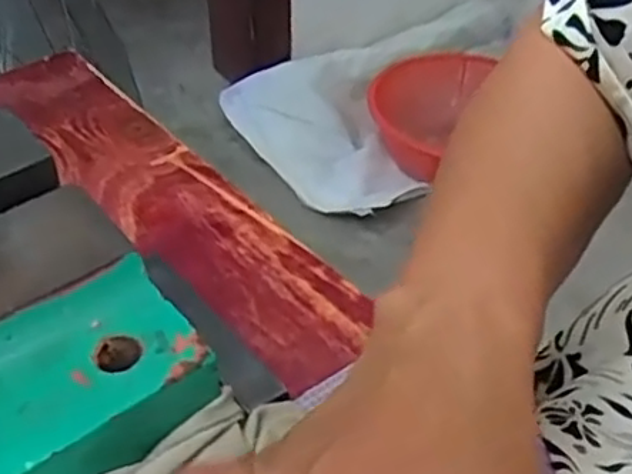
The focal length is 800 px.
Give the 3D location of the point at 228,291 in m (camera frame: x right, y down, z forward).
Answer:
(-0.038, 0.024, 0.347)

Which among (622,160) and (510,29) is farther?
(510,29)

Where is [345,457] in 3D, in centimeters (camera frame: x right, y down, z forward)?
(0.7, 5.4, 19.5)

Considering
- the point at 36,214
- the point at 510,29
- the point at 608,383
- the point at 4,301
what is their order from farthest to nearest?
the point at 510,29
the point at 608,383
the point at 36,214
the point at 4,301

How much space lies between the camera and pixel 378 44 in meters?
1.818

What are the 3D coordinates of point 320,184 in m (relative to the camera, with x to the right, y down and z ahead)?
(0.008, -0.097, 1.485)

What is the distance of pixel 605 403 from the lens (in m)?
0.327

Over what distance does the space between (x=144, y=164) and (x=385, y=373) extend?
220mm

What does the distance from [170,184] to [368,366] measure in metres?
0.198

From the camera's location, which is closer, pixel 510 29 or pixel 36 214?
pixel 36 214

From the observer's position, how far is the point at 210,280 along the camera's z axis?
1.148 ft

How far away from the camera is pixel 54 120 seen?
438mm

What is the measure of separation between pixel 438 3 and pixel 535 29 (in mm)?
1641

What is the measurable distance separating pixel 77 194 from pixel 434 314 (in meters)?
0.136

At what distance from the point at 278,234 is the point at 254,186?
1.060 m

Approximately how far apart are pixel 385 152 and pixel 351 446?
1.402 metres

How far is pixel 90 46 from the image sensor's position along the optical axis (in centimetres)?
124.0

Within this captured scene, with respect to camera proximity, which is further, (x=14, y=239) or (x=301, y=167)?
(x=301, y=167)

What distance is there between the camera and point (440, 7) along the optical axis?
6.296ft

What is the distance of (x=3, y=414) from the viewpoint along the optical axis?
231mm

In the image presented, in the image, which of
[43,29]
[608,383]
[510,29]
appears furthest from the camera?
[510,29]

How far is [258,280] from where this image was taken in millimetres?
352

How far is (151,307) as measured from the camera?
265 mm
